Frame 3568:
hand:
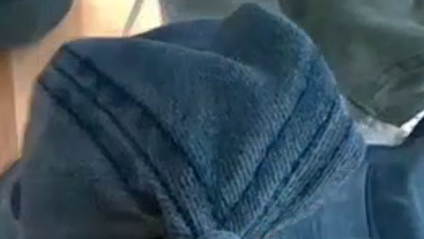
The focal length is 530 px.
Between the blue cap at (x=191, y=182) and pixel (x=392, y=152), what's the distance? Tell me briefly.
Close to 0.287 metres.
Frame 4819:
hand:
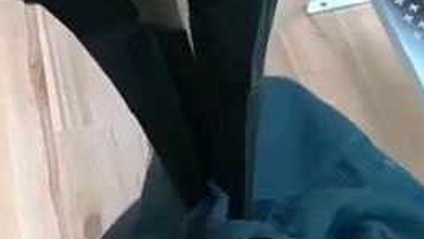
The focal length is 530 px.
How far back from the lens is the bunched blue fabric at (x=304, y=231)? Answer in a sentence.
The depth is 0.134 metres.
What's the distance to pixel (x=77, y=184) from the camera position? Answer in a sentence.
The depth is 0.480 metres.
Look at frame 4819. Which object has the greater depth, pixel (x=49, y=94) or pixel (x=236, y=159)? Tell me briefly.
Pixel (x=49, y=94), by depth.
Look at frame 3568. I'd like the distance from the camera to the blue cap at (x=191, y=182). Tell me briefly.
Roughly 0.085 metres from the viewpoint.
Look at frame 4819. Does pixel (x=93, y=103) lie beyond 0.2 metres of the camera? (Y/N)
Y.
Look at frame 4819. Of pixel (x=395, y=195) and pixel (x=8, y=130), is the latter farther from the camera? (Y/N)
Y.
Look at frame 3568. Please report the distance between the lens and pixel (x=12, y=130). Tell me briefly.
Depth: 0.450 metres.
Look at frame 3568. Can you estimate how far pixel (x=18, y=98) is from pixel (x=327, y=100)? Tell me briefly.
Approximately 0.419 metres.
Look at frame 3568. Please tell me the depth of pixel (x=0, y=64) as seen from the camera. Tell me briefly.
0.477 metres.
